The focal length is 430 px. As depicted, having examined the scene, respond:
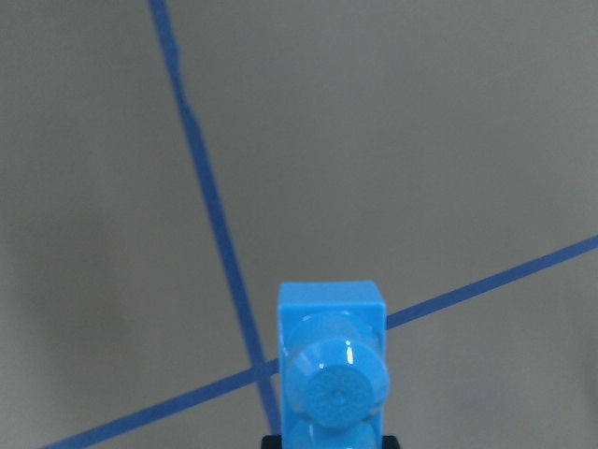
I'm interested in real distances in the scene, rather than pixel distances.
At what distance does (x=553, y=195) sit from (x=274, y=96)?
0.735ft

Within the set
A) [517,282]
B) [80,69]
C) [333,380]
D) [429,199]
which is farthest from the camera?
[517,282]

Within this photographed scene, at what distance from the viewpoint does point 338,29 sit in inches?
10.98

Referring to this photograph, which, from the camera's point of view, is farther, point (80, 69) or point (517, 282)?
point (517, 282)

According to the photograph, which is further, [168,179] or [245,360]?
[245,360]

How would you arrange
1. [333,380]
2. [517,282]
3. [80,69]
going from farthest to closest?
[517,282] > [80,69] > [333,380]

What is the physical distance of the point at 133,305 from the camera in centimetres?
26.2

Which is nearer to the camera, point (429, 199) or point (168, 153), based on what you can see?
point (168, 153)

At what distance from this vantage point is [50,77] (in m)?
0.24

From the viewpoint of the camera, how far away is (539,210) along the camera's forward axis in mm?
327

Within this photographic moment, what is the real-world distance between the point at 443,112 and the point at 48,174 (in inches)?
9.96

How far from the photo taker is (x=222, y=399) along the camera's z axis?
281 mm

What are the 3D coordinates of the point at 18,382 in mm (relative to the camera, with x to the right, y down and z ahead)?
(-163, 90, 250)

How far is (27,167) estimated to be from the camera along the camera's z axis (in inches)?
9.53

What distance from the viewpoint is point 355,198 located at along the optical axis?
29.1 centimetres

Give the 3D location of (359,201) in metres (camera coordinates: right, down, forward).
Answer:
(0.040, -0.017, 0.291)

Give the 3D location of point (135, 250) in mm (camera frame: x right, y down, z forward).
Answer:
(-98, 14, 259)

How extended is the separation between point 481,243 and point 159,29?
0.26 m

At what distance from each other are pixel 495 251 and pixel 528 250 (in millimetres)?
29

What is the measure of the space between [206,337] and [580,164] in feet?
1.00

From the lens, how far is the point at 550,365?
340 millimetres

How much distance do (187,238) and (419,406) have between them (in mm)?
203

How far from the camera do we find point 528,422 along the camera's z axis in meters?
0.34
